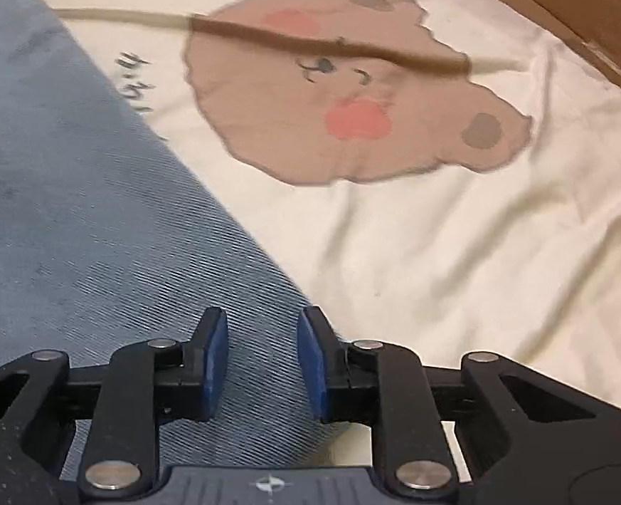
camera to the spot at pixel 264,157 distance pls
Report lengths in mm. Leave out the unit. 253
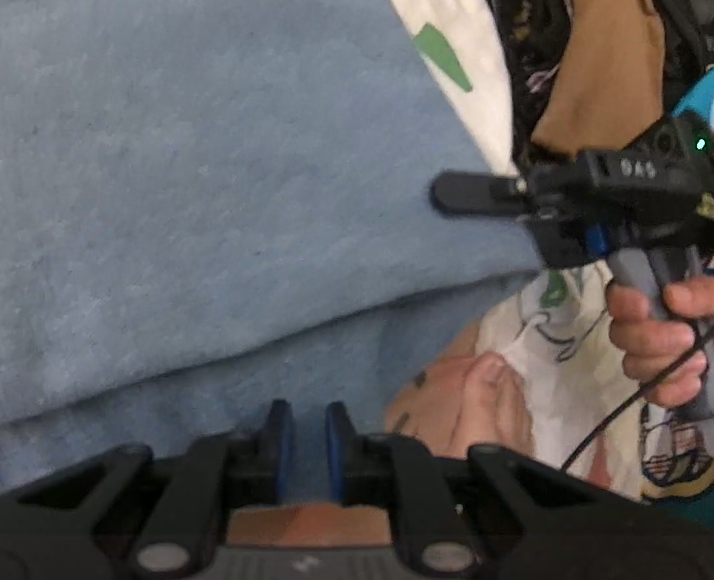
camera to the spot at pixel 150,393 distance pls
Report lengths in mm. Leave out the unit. 132
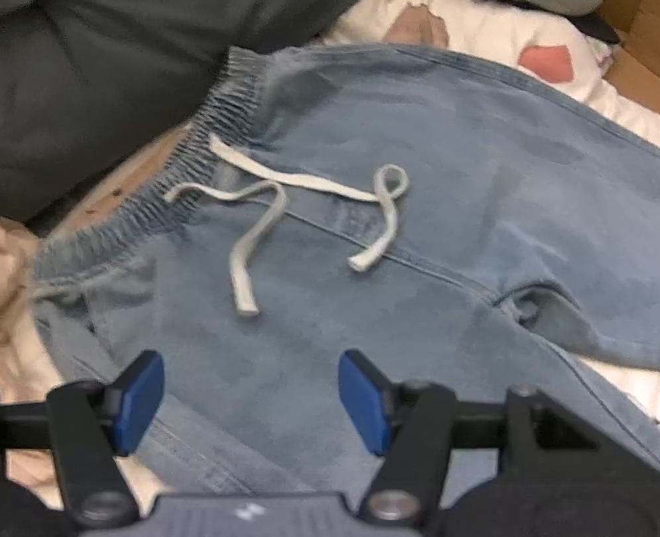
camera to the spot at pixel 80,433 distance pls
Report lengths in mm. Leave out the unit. 75
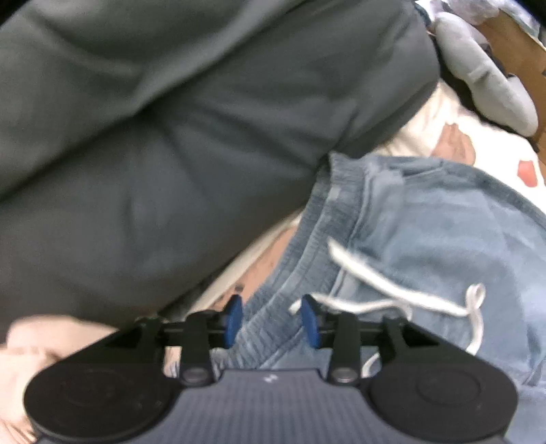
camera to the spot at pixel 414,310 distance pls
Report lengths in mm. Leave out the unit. 184
